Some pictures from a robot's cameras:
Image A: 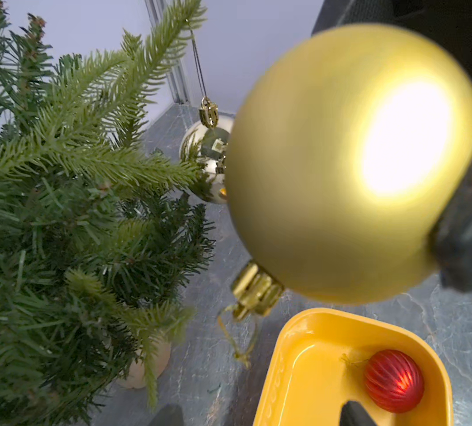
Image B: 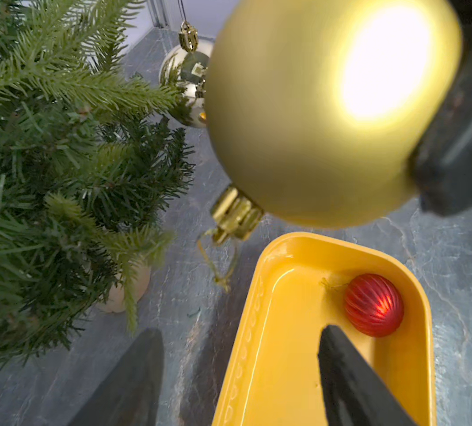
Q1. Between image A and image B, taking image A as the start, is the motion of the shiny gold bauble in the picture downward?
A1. no

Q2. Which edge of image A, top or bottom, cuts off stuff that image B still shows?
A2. bottom

